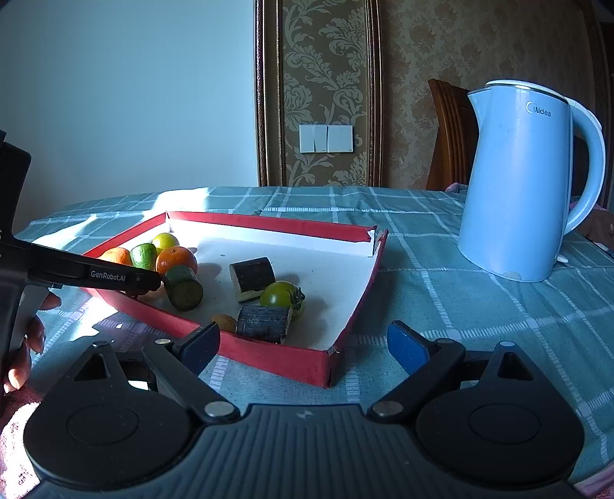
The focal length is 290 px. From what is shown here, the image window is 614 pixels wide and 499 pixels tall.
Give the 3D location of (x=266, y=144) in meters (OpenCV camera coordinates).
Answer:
(-0.115, -0.333, 0.815)

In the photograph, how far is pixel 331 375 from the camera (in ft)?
0.56

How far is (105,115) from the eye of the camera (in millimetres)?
717

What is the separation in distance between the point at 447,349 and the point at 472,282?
237 millimetres

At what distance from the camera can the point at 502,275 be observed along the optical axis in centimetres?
28.1

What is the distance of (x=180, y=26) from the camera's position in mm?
637

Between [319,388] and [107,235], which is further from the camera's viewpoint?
[107,235]

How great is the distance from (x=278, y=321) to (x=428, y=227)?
0.33 m

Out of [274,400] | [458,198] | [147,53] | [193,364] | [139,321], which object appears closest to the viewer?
[193,364]

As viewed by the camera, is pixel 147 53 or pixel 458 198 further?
pixel 147 53

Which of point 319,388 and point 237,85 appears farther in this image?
point 237,85

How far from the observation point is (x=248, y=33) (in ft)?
2.25

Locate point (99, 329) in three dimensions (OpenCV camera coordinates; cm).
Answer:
(-19.1, 6.9, 21.3)

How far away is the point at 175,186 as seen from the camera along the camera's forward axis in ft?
2.88

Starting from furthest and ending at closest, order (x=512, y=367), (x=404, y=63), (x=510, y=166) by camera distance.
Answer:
(x=404, y=63), (x=510, y=166), (x=512, y=367)

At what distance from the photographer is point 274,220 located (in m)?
0.35

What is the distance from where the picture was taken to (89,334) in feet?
0.68

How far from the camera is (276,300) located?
0.21m

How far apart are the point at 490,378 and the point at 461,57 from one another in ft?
4.34

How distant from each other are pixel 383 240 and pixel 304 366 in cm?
16.8

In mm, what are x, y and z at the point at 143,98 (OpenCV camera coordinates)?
(-527, -516, 727)

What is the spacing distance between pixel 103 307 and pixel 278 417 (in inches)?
11.05

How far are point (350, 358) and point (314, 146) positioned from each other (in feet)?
2.55
